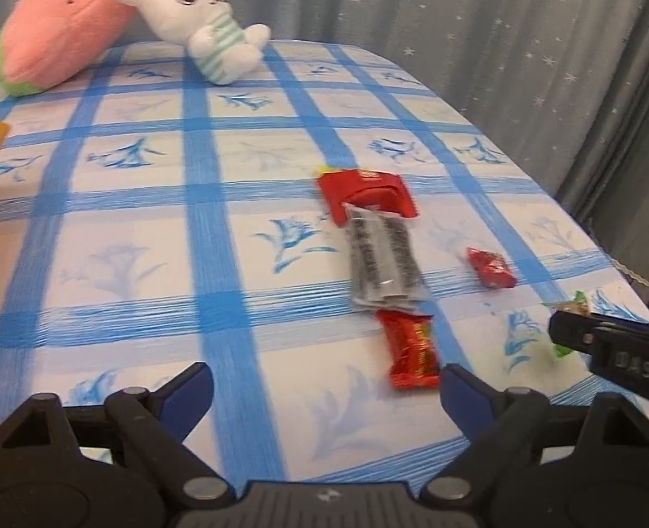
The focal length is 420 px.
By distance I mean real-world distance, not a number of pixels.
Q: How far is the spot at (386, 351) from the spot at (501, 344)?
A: 3.0 in
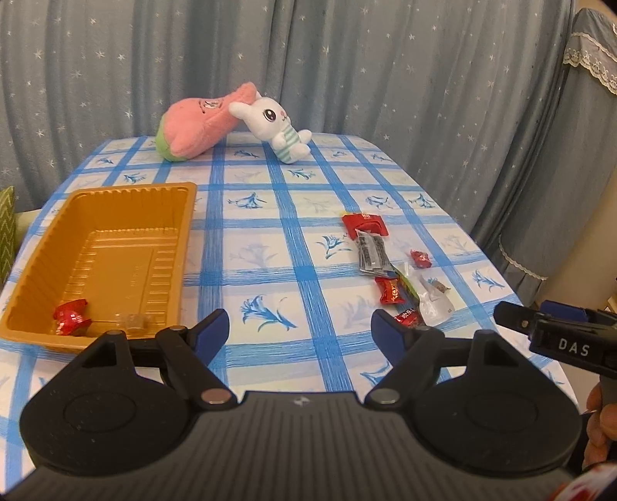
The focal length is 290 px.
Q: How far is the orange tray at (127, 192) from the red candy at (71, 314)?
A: 8.0 in
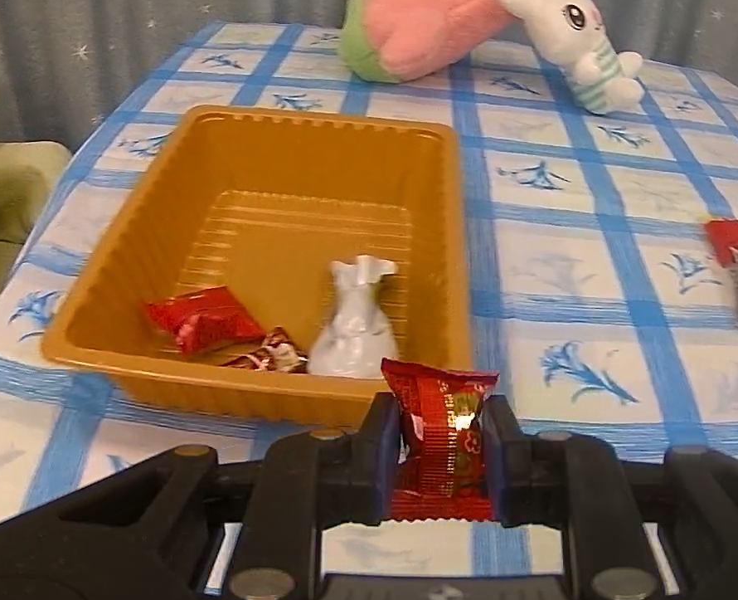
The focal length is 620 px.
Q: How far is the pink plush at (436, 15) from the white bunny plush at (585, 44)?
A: 6.3 in
